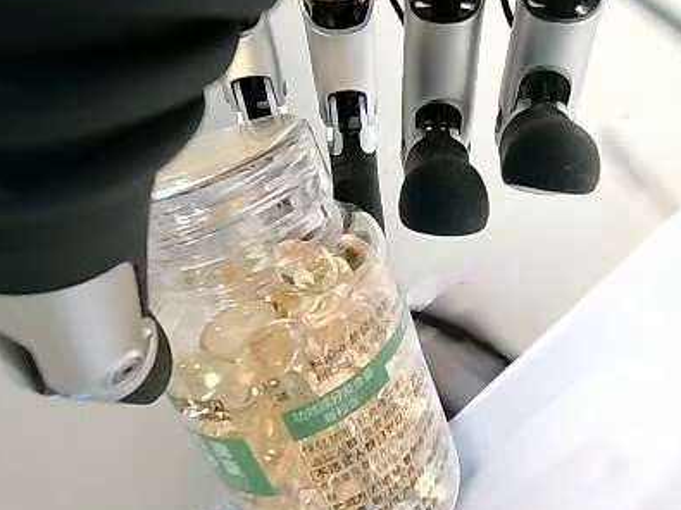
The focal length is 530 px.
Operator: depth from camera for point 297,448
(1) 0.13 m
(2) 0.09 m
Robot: (2)
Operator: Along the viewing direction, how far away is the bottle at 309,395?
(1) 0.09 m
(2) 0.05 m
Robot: (1)
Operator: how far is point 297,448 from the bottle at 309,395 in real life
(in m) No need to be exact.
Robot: 0.01 m
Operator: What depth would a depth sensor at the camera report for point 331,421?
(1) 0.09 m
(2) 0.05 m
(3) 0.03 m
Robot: (1)
